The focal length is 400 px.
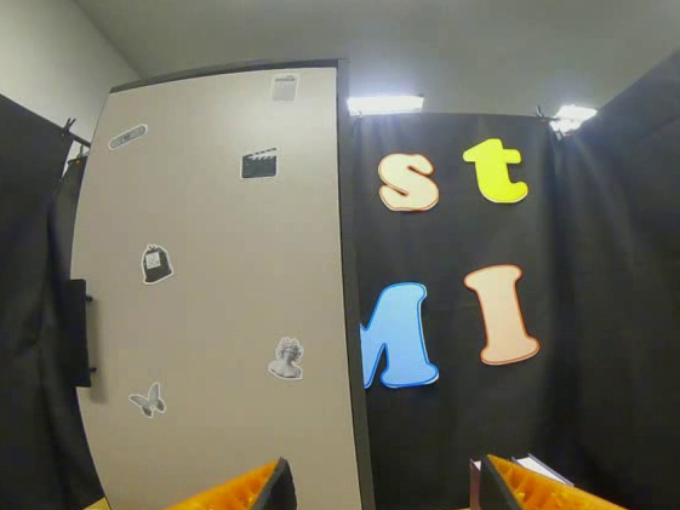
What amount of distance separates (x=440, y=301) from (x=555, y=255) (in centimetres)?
37.8

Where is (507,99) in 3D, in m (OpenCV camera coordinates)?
(1.257, -1.414, 2.587)

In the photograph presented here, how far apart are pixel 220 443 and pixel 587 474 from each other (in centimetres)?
91.7

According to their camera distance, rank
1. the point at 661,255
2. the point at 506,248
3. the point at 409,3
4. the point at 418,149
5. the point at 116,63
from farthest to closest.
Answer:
the point at 116,63
the point at 409,3
the point at 418,149
the point at 506,248
the point at 661,255

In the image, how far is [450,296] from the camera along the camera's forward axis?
0.971m

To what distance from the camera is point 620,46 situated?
5.415 feet

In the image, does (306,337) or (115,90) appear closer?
(306,337)

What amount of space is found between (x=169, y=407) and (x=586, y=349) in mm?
966

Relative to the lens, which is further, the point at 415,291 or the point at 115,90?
the point at 415,291

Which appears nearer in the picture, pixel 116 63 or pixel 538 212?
pixel 538 212

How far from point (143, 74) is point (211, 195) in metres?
2.679

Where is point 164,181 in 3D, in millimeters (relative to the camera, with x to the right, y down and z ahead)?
(-226, -110, 450)

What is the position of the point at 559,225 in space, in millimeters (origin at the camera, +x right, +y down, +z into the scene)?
(645, -111, 1007)

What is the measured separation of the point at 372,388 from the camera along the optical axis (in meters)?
0.893

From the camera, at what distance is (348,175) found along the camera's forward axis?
17.39 inches

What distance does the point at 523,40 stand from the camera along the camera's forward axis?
189.2 centimetres

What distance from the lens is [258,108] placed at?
466 mm

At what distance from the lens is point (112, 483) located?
14.15 inches

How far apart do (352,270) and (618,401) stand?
2.587 feet

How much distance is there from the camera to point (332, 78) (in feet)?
1.566

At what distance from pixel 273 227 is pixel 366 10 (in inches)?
85.17

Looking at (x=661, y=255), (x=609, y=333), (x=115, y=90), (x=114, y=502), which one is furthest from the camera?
(x=609, y=333)

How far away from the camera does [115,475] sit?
0.363m
